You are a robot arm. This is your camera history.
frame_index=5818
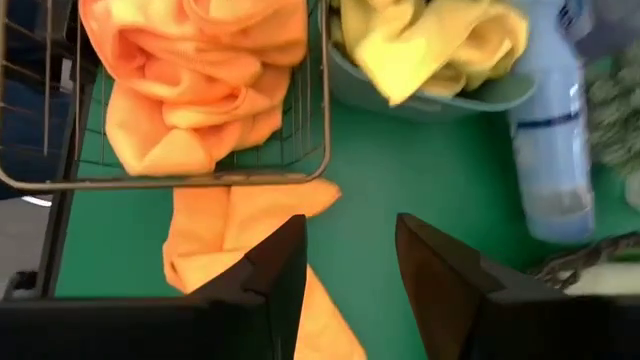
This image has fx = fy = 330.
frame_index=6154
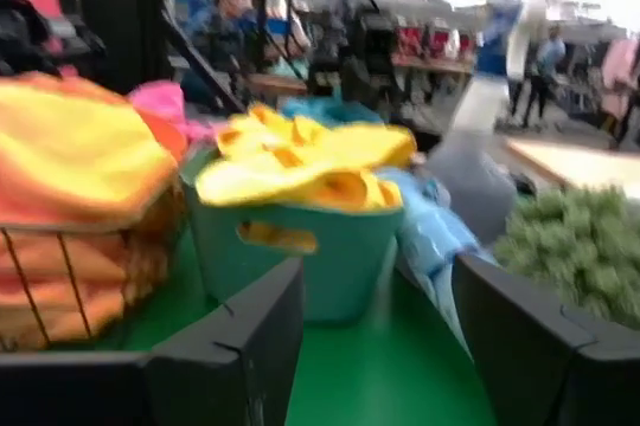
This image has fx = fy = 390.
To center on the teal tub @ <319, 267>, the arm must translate left.
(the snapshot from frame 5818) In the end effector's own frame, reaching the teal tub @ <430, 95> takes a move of 8 centimetres to the right, 3 centimetres up and 18 centimetres forward.
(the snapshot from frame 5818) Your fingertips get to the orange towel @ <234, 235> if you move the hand 9 centimetres to the left, 11 centimetres down and 18 centimetres forward.
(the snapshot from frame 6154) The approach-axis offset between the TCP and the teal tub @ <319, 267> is 17 centimetres.
